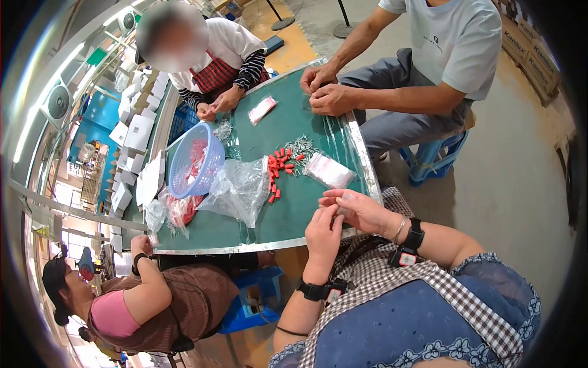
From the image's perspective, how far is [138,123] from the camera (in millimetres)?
1025

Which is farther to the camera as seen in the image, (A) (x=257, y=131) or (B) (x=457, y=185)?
(B) (x=457, y=185)

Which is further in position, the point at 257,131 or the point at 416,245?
the point at 257,131

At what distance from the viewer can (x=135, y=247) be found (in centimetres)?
48.5

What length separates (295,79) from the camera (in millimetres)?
584

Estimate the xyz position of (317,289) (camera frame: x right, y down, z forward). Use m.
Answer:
(0.048, 0.219, 0.341)

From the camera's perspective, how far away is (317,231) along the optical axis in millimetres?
353

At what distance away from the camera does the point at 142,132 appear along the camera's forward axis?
1.05m

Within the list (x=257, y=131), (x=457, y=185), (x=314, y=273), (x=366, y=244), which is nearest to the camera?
(x=314, y=273)

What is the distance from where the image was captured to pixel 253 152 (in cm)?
59.1

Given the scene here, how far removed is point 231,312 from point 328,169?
79.2cm

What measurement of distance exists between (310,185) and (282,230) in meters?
0.14

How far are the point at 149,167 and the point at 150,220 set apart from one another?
37.8 cm

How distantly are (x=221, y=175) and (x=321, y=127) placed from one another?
30.9 centimetres

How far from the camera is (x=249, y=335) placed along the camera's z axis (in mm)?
1177

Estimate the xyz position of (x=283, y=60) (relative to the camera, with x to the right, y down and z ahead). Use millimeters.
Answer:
(-113, -1284, 1672)

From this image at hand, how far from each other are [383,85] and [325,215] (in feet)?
1.90

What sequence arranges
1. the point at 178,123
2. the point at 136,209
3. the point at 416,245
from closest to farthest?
the point at 416,245, the point at 136,209, the point at 178,123

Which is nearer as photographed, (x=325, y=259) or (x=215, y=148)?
(x=325, y=259)

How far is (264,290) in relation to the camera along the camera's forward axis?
3.128 feet

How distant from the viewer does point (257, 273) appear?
1015 mm

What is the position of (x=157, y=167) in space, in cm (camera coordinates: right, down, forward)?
(-73.7, -8.5, 81.6)

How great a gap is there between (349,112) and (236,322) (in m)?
1.01
